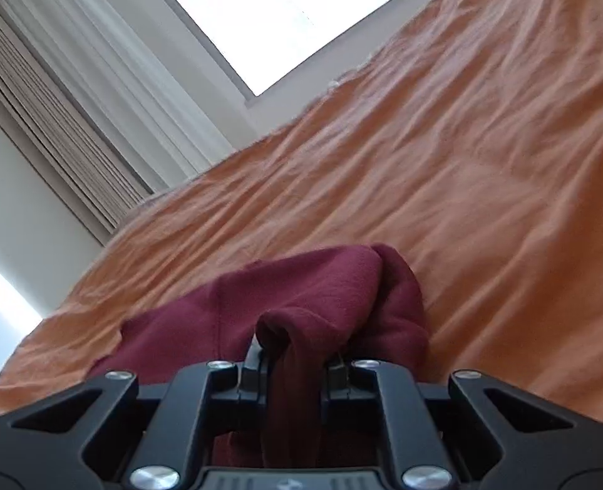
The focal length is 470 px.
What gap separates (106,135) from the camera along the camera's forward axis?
2645 millimetres

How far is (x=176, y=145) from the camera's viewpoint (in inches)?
105.33

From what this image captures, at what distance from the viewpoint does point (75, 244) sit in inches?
104.57

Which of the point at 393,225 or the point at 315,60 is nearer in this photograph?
the point at 393,225

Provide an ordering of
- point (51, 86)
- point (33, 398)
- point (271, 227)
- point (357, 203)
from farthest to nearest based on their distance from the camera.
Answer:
point (51, 86) → point (33, 398) → point (271, 227) → point (357, 203)

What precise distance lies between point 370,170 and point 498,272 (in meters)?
0.227

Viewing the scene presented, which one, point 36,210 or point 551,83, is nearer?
point 551,83

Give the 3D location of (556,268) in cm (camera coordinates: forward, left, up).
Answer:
(17.1, -10.5, -1.0)

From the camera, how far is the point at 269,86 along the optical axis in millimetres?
2633

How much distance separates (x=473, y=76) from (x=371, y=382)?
1.269 feet

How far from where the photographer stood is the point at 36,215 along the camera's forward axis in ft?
8.133

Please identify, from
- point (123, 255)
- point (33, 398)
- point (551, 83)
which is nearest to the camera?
point (551, 83)

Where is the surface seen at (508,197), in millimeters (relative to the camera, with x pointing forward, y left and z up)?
(237, -114, 26)

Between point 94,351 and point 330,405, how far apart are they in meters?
0.539

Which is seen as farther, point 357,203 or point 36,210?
point 36,210

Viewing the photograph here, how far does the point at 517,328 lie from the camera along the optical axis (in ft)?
0.542

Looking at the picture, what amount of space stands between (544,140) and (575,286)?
0.120m

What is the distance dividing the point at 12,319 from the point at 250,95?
1820mm

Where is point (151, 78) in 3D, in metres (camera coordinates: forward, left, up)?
(2.492, 0.876, 0.974)

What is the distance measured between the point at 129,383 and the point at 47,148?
10.066ft

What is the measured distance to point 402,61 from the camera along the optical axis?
62.5 centimetres

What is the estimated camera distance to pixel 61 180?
8.863ft

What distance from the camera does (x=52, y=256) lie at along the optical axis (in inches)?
95.73
